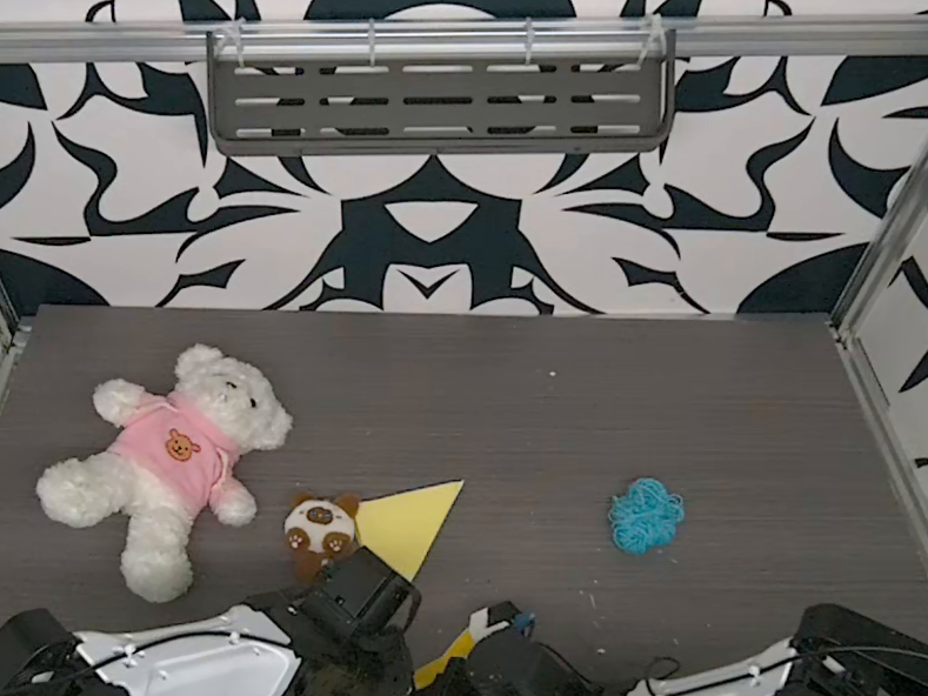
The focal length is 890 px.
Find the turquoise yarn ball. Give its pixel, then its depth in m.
(645, 519), 0.999 m
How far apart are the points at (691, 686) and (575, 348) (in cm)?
69.9
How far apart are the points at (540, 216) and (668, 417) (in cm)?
30.5
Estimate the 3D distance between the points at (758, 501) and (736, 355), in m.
0.290
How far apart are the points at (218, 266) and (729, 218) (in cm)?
67.3
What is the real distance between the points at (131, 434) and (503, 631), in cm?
48.3
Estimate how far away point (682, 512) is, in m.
1.026
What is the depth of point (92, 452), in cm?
96.3
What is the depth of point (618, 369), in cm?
119.8
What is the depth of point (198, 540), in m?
0.986
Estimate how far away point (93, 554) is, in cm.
91.6
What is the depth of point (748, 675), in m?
0.546
